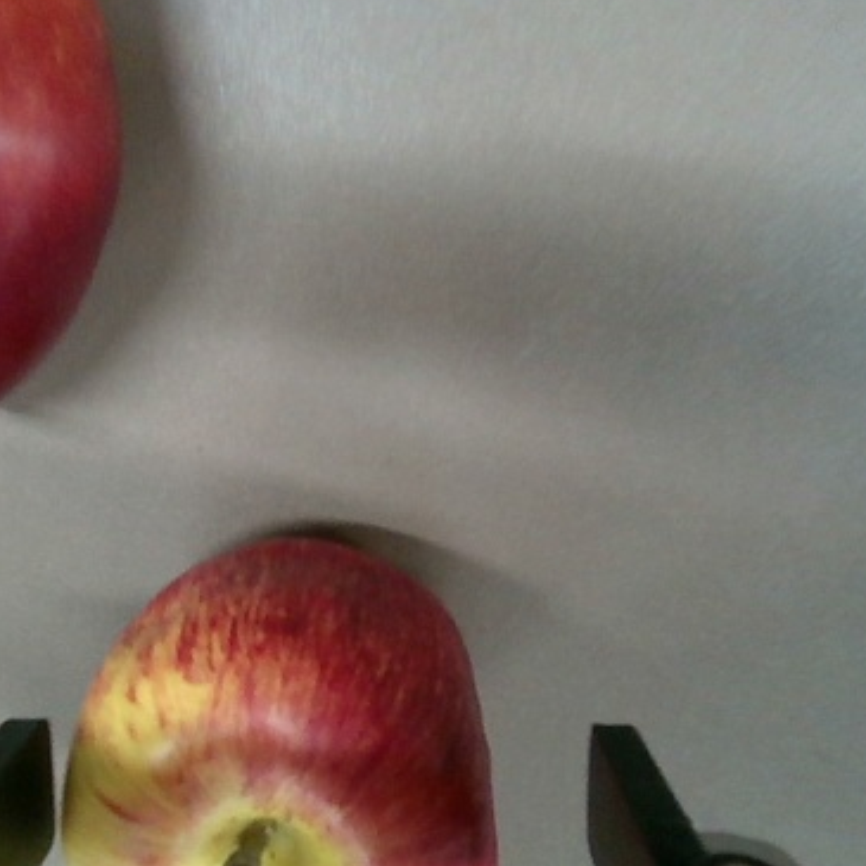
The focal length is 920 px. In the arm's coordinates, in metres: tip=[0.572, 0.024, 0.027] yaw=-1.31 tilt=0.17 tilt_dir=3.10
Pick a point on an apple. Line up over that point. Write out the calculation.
Apple: pixel (283, 767)
Spot straight below the gripper: (319, 775)
Offset right in the picture ≈ -0.001 m
Offset up in the picture ≈ 0.023 m
Picture right, in the arm's axes = (cos(yaw), sin(yaw)) = (cos(-1.31), sin(-1.31)) = (0.258, -0.966)
Picture up, in the arm's axes = (-sin(yaw), cos(yaw)) = (0.966, 0.258)
Move = offset right · picture right + offset up · picture up = -0.001 · (0.258, -0.966) + 0.023 · (0.966, 0.258) = (0.022, 0.007) m
Goal = tip + move = (0.572, 0.024) + (0.022, 0.007) = (0.594, 0.031) m
Length of the move = √(0.022² + 0.007²) = 0.023 m
Lined up before the move (within 0.02 m)? 0.023 ≥ 0.02, so no
